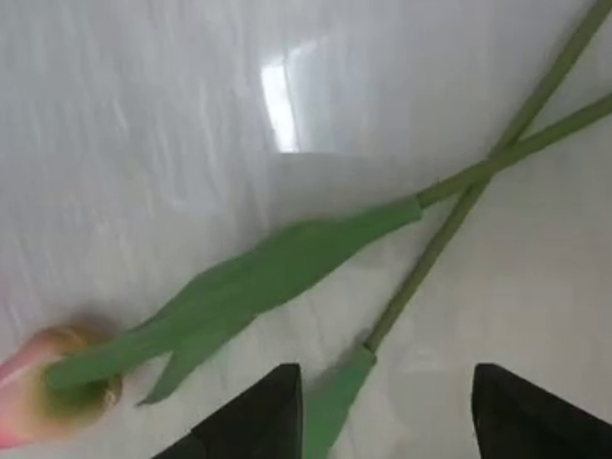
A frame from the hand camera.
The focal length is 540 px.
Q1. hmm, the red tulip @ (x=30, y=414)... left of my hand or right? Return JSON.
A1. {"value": "left"}

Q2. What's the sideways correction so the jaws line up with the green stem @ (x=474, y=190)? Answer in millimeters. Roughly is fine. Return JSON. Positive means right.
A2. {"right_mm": 27}

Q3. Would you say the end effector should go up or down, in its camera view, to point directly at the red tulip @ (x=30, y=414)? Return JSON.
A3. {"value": "down"}

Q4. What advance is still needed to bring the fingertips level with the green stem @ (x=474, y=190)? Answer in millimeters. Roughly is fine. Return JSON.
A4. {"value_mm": 52}

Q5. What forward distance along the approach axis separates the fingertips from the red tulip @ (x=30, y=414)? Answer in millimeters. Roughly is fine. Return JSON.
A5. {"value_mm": 30}

